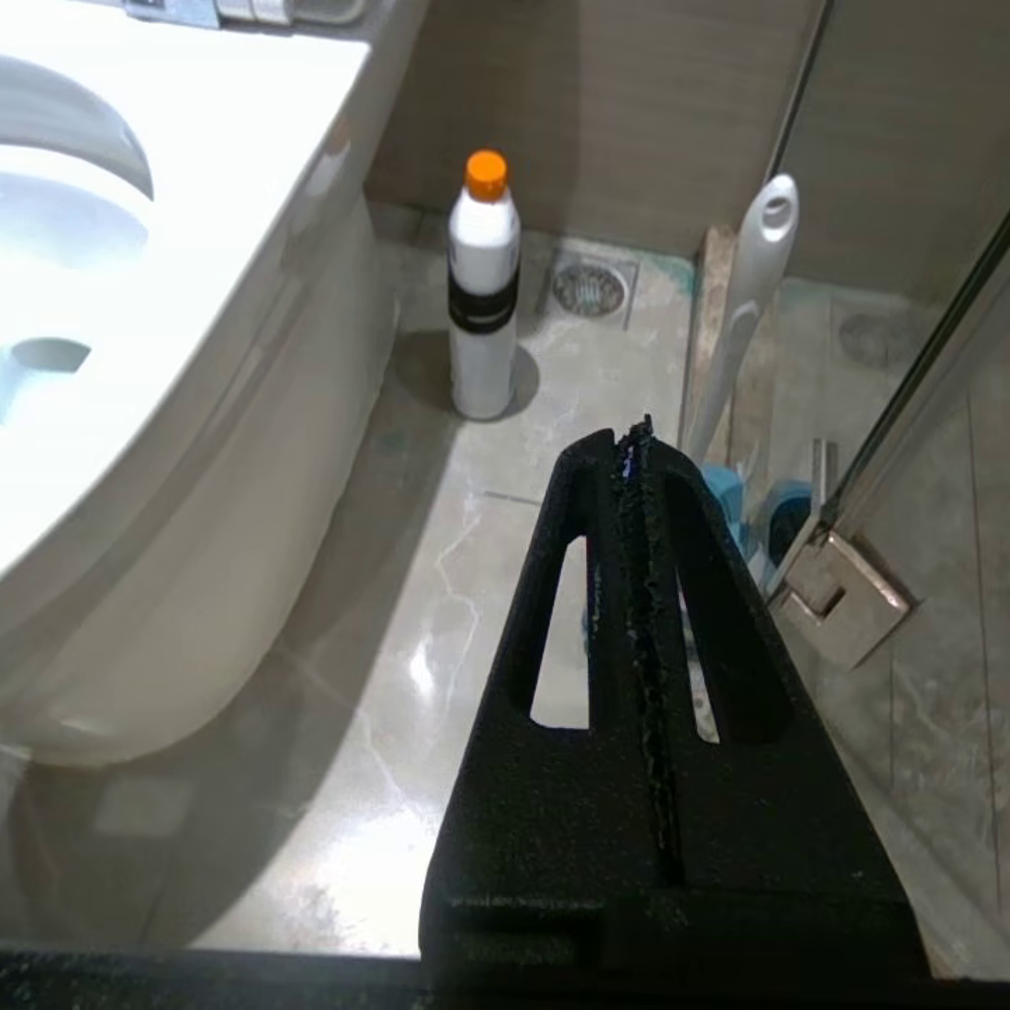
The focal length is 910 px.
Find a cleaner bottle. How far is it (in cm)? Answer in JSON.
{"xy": [483, 289], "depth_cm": 76.3}
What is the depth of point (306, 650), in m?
0.766
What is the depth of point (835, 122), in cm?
79.3
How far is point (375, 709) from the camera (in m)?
0.742
